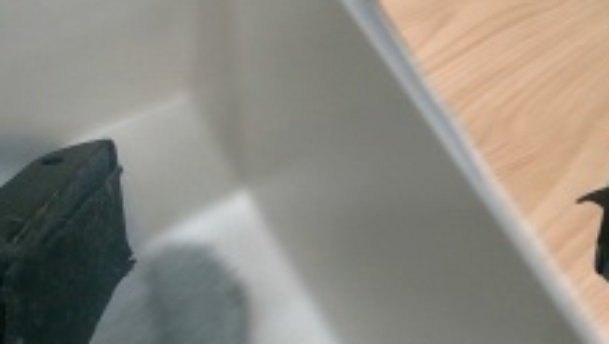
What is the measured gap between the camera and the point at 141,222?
0.246 meters

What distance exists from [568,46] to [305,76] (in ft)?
0.789

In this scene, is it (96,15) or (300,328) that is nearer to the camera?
(96,15)

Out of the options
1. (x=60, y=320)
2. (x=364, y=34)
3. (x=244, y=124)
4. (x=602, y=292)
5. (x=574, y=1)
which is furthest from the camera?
(x=574, y=1)

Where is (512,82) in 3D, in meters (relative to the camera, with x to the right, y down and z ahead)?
(0.117, -0.050, 0.337)

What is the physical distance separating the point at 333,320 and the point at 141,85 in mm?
123

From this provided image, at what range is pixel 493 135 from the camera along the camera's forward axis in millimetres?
318

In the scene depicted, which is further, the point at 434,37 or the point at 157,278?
the point at 434,37

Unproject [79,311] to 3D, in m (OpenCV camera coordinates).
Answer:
(-0.032, 0.020, 0.087)

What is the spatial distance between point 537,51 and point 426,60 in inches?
2.93

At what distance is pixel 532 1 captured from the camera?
1.216 feet

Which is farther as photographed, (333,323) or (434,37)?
(434,37)

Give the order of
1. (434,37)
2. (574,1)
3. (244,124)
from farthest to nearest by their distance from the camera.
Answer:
1. (574,1)
2. (434,37)
3. (244,124)

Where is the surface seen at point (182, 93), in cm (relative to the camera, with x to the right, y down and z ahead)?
(-5.3, -3.4, 26.8)

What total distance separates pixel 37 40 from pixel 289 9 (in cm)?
8.7

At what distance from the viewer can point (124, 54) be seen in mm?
231

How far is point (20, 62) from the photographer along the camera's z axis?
20.6 cm

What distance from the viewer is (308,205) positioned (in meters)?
0.218

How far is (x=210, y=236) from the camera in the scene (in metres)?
0.250

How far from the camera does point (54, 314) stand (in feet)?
0.260

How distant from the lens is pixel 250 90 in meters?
0.221

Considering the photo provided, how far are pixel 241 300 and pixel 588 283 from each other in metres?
0.172

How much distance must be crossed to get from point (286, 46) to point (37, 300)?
128mm
